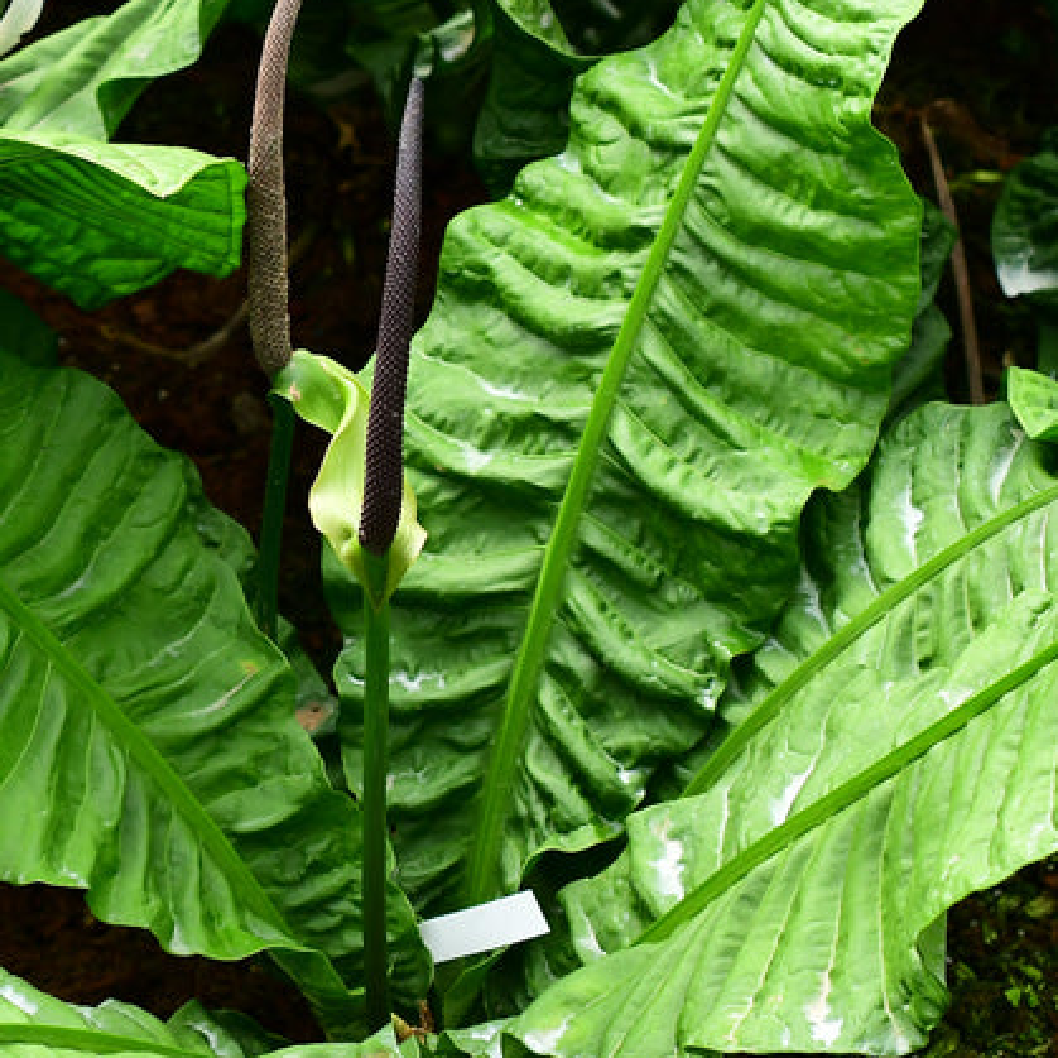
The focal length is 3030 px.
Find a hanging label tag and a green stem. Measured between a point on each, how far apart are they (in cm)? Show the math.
Hanging label tag: at (483, 927), depth ≈ 138.0 cm
Green stem: at (372, 784), depth ≈ 130.9 cm
Difference across the image ≈ 9.0 cm
Depth difference = 138.0 - 130.9 = 7.1 cm
Straight-line distance = sqrt(difference across the image^2 + depth difference^2) = sqrt(9.0^2 + 7.1^2) = 11.5 cm
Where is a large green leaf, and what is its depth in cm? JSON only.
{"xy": [670, 334], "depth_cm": 144.0}
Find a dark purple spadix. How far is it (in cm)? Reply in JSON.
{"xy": [392, 339], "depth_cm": 113.7}
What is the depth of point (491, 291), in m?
1.469
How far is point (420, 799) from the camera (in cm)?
144.8
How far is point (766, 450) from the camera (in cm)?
142.2
